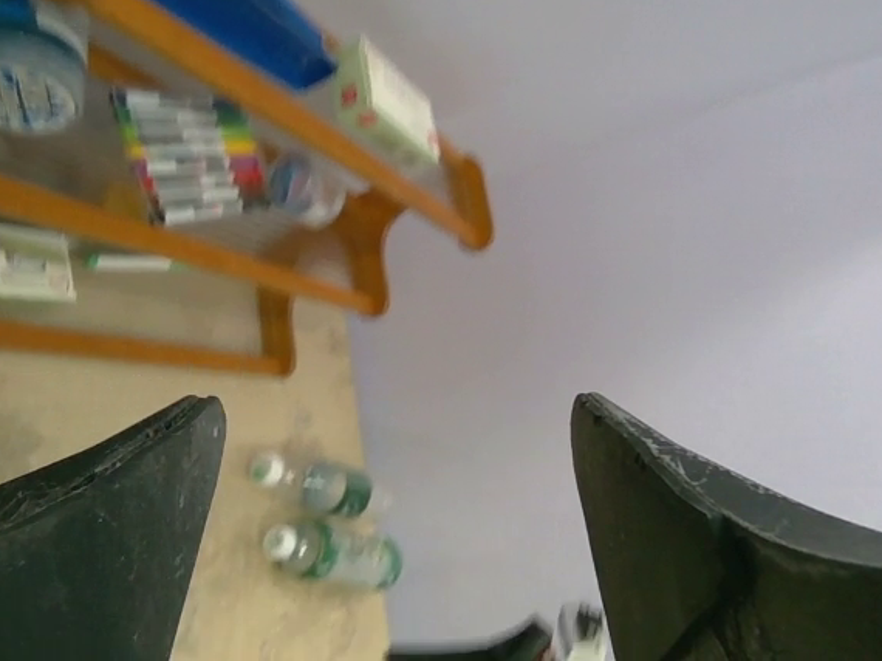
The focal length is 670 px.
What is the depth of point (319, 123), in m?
0.449
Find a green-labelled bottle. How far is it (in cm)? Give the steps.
Pixel: (316, 551)
Edge pixels: (328, 581), (337, 526)
Apparent span = √((337 − 328)² + (581 − 526)²) = 56 px
Actual span ≈ 5.8 cm
Depth = focal length × actual span ÷ apparent span = 670 × 5.8 ÷ 56 = 69.4 cm
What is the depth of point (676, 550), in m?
0.086
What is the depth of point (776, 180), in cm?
79.5
